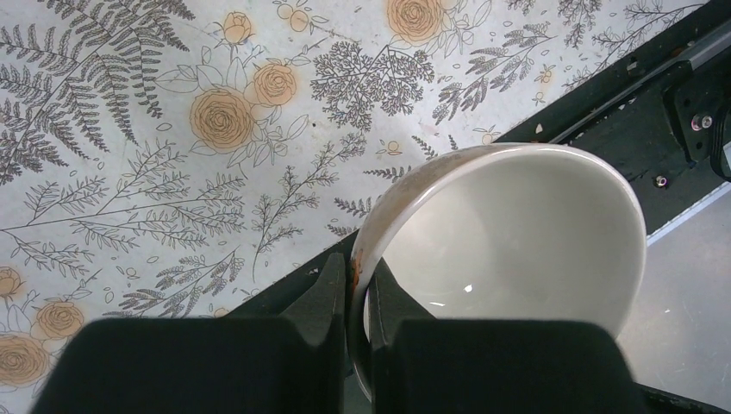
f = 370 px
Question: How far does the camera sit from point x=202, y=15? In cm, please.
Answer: Its depth is about 22.4cm.

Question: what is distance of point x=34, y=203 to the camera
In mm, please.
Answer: About 229mm from the camera.

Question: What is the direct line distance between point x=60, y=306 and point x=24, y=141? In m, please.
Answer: Around 0.109m.

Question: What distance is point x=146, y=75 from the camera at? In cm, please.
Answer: I'd say 22.5cm.

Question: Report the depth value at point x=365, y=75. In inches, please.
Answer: I'd say 9.8in.

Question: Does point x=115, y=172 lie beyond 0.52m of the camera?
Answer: No.

